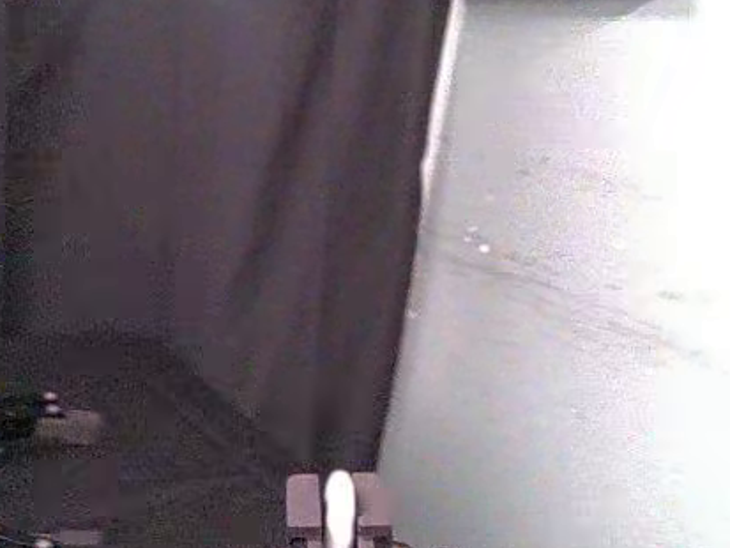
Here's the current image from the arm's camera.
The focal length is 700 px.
the spot at pixel (x=485, y=53) vs the spot at pixel (x=656, y=73) nearer camera: spot at pixel (x=656, y=73)
distance from camera to the spot at pixel (x=716, y=39) (cm): 64.1
measured distance the spot at pixel (x=653, y=59) to the spot at pixel (x=469, y=320) (cm): 34.6
